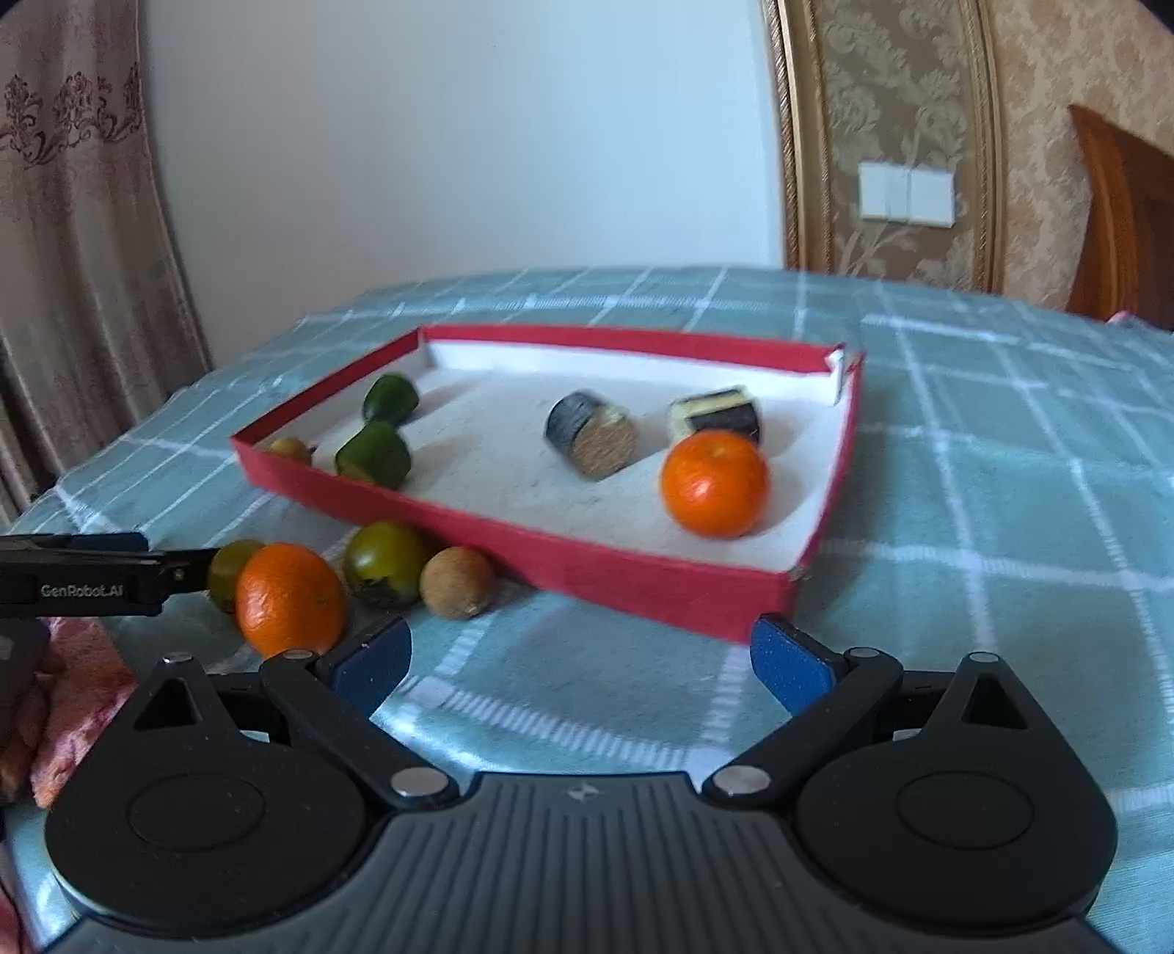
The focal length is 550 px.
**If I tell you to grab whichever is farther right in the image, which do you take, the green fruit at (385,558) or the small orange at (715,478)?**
the small orange

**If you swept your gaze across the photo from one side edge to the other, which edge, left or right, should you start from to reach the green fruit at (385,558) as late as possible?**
right

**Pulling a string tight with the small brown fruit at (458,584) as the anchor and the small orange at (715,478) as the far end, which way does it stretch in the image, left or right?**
right

